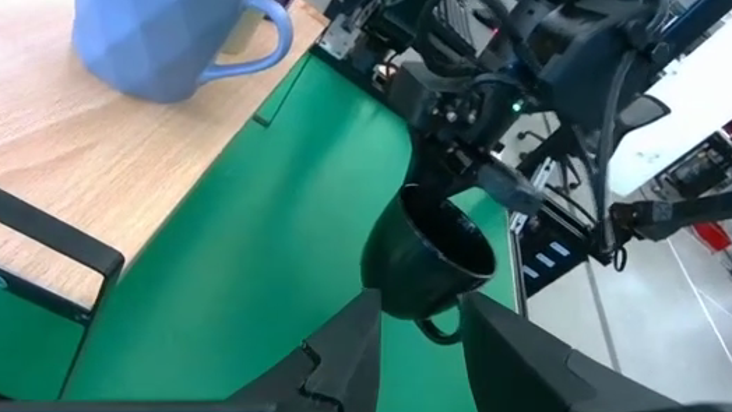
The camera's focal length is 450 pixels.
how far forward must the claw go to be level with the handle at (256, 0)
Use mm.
180 millimeters.

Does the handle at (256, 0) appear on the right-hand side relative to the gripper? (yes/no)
no

